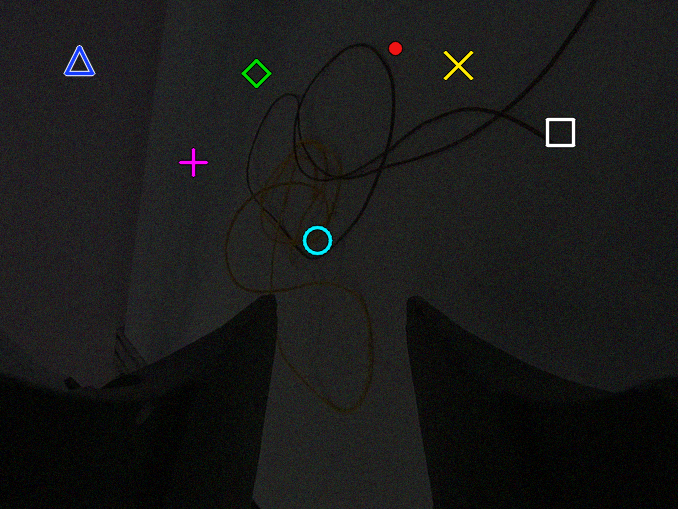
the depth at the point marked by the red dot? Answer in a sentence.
The point marked by the red dot sits 26.2 cm from the camera.

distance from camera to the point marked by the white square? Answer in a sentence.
The depth of the point marked by the white square is 17.8 cm.

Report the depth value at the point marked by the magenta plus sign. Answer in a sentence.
Along the camera's viewing axis, the point marked by the magenta plus sign is 53.8 cm out.

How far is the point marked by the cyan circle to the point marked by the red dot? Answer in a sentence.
The segment joining the point marked by the cyan circle and the point marked by the red dot has a length of 13.9 cm.

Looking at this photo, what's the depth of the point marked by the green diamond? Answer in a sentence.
From where the picture was taken, the point marked by the green diamond is about 41.6 cm away.

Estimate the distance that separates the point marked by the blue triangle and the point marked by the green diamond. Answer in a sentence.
The vector from the point marked by the blue triangle to the point marked by the green diamond has a length of 48.0 cm.

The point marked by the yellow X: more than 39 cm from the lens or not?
no

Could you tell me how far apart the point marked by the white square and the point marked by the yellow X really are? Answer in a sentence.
A string stretched from the point marked by the white square to the point marked by the yellow X would measure 7.5 cm.

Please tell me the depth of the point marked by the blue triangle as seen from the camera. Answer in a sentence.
The point marked by the blue triangle is at a depth of 69.6 cm.

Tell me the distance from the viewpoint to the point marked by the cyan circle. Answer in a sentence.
From the viewpoint of this photo, the point marked by the cyan circle is 30.9 cm away.

